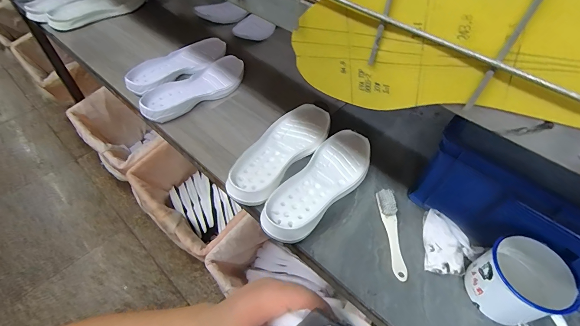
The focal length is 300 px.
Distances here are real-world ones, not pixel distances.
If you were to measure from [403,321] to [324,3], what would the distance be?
44.0cm

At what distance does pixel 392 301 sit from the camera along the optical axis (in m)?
0.458

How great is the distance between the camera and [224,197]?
120.6 centimetres

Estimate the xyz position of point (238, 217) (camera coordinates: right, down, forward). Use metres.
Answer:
(-0.170, 0.181, 1.002)

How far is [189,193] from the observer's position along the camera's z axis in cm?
133.6

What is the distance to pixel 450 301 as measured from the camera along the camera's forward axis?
0.464 meters

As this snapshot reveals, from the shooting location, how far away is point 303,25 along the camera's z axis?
23.1 centimetres

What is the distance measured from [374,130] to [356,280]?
0.364m

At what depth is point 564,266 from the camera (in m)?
0.406

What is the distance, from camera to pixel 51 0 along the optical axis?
999 millimetres

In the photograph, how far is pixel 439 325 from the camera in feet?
1.455

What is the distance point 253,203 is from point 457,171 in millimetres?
342

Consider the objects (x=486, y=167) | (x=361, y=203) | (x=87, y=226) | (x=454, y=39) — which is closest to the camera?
(x=454, y=39)

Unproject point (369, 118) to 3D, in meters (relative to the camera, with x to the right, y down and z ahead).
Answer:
(0.208, -0.116, 0.795)

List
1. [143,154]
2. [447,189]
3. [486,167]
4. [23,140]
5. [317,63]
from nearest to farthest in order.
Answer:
1. [317,63]
2. [486,167]
3. [447,189]
4. [143,154]
5. [23,140]

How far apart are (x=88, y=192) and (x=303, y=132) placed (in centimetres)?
159.3

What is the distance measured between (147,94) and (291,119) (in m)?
0.344

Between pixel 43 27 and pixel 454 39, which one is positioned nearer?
pixel 454 39

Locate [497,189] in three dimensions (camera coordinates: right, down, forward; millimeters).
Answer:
(309, 40, 449)

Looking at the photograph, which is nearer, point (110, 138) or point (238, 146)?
point (238, 146)

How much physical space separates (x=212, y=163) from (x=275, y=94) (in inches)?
11.11

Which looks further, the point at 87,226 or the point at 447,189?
the point at 87,226

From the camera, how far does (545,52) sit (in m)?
0.145
